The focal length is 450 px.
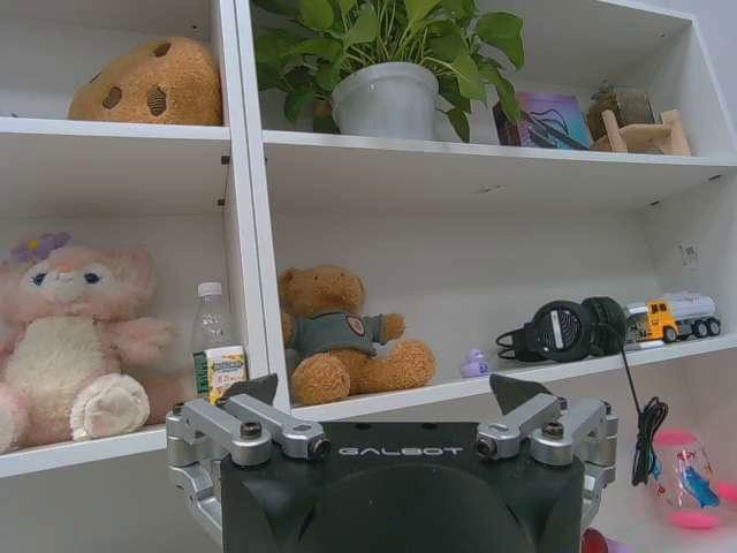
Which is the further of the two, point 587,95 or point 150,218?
point 587,95

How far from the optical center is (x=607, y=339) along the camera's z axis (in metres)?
0.70

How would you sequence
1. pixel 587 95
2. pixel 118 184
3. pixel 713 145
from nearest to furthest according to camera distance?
1. pixel 118 184
2. pixel 713 145
3. pixel 587 95

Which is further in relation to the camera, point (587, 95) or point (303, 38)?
point (587, 95)

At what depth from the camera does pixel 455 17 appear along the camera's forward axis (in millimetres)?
677

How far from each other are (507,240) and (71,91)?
84.6cm

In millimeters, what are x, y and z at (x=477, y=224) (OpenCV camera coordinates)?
(236, -115, 944)

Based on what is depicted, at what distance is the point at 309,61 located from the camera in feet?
2.35

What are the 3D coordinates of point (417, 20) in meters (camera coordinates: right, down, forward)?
(0.075, -0.362, 0.628)

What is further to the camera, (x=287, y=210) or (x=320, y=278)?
(x=287, y=210)

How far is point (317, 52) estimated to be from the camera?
0.65m

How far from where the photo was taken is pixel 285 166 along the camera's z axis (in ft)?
2.09

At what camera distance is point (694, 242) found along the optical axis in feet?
3.29

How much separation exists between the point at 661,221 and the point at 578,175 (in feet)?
1.31

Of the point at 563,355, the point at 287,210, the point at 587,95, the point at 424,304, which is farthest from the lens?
the point at 587,95

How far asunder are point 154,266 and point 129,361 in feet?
0.51

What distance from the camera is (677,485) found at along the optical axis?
85.4 cm

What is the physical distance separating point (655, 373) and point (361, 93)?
35.06 inches

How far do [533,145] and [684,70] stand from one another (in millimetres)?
499

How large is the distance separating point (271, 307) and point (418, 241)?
435 mm

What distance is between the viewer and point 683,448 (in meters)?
0.88

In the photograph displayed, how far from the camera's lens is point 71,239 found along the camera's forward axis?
2.220ft

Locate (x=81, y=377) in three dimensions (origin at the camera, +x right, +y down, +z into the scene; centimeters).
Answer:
(-32.6, 11.3, 51.8)
